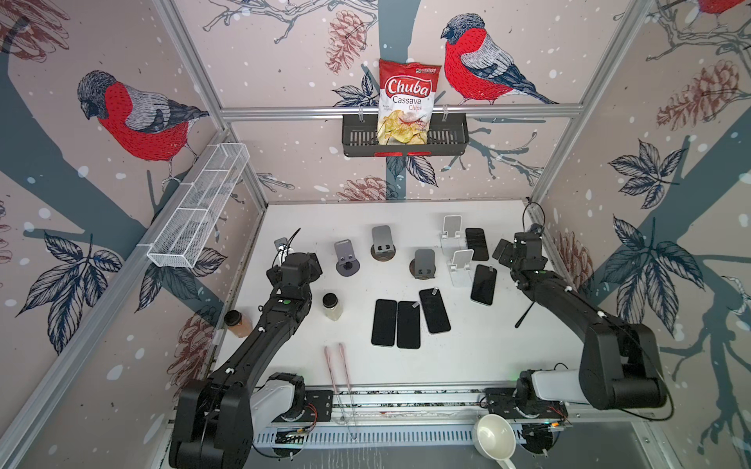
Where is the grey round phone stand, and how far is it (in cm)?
(348, 265), 102.0 cm
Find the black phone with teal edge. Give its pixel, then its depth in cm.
(482, 291), 111.8 cm
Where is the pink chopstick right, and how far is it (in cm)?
(345, 368), 79.2 cm
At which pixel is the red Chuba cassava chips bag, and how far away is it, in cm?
(404, 116), 87.4 cm
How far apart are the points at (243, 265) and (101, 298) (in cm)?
53.1
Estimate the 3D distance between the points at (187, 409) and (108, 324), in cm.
29.2
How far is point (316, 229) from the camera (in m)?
1.157
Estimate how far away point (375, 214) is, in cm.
125.3
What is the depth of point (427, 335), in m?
0.869
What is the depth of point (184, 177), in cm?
80.3
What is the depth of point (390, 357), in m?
0.830
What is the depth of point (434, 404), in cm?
75.8
